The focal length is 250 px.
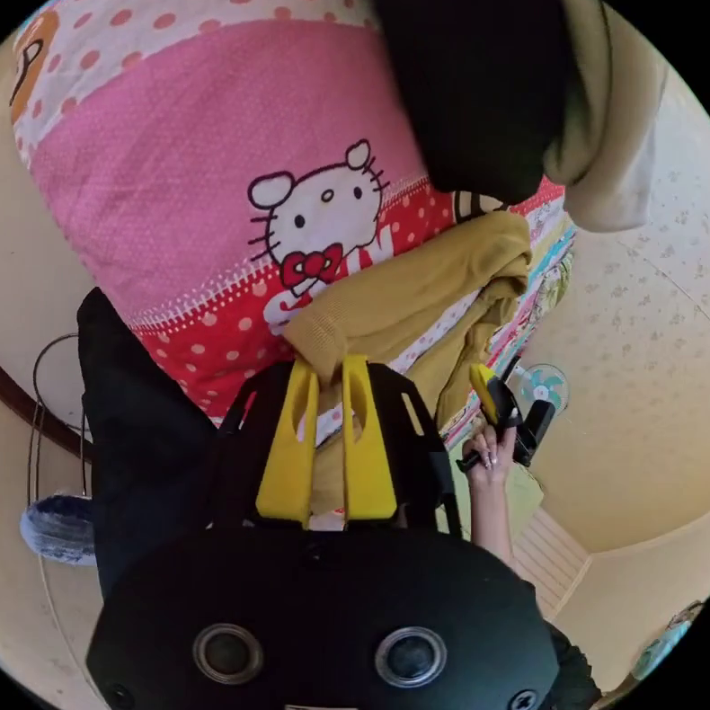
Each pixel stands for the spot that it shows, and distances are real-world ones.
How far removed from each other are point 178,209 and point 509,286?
0.39m

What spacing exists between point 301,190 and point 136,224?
75mm

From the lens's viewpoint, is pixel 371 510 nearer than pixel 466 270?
Yes

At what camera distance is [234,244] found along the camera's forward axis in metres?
0.10

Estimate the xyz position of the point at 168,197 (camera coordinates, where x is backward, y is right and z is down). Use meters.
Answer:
(-0.071, -0.072, -0.063)

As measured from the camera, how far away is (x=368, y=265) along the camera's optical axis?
0.16 metres

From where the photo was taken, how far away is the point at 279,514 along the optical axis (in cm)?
5.8

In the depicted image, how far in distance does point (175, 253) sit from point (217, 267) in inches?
0.80

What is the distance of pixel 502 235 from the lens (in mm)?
253

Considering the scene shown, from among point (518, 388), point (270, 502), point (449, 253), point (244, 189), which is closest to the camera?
point (270, 502)

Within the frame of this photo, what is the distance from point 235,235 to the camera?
3.77 inches

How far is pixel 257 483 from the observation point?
6.4 centimetres

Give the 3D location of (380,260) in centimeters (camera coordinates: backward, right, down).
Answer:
(-16.8, 1.8, -6.5)

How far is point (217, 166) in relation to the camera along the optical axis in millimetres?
74

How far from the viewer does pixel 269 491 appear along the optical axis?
6.2cm

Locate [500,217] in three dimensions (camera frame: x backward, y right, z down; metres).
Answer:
(-0.244, 0.171, -0.157)

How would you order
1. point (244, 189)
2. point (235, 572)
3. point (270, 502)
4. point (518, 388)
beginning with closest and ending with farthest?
point (235, 572) < point (270, 502) < point (244, 189) < point (518, 388)

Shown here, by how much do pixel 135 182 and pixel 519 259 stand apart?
378 mm

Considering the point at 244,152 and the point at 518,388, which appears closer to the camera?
the point at 244,152

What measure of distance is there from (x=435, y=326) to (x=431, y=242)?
130 mm

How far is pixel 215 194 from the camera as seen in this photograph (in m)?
0.08

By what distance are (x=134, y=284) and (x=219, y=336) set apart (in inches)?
2.05

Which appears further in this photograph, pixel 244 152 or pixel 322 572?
pixel 244 152
